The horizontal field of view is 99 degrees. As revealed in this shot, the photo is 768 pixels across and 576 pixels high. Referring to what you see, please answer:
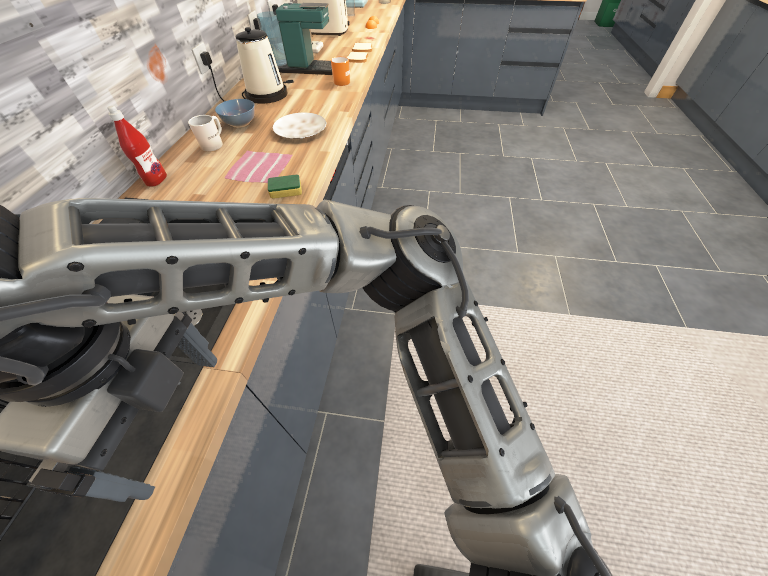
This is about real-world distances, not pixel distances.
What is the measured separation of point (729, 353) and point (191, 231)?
2.377 m

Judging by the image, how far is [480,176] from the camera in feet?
8.593

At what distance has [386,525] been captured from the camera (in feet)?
4.034

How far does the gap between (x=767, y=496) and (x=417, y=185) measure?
2388mm

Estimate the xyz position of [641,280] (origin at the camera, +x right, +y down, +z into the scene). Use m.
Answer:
(1.525, -0.044, 1.950)

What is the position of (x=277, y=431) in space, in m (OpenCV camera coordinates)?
(-0.300, 0.404, 0.926)

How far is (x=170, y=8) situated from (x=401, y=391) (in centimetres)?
169.8

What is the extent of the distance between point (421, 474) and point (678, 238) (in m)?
2.248

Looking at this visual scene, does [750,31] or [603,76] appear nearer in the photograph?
[750,31]

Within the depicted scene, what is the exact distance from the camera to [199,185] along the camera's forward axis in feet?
3.398

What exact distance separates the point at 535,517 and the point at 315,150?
3.885 feet

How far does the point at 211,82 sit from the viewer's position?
135.7 centimetres

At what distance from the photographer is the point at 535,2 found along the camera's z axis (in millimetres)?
2618

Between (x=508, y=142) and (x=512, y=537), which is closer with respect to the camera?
(x=512, y=537)

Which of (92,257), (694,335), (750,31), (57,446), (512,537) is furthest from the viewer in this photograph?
(750,31)

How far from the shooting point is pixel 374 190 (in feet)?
7.241

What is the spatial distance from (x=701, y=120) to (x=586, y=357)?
302.7 cm

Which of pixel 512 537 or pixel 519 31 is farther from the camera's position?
pixel 519 31

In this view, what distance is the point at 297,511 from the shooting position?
126.2 centimetres

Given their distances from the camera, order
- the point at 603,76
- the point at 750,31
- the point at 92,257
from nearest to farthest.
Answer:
the point at 92,257 → the point at 750,31 → the point at 603,76

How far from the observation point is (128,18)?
97.1 cm

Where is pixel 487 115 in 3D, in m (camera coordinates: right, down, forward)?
(1.025, -1.709, 3.261)

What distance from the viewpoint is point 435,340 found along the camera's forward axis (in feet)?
0.930
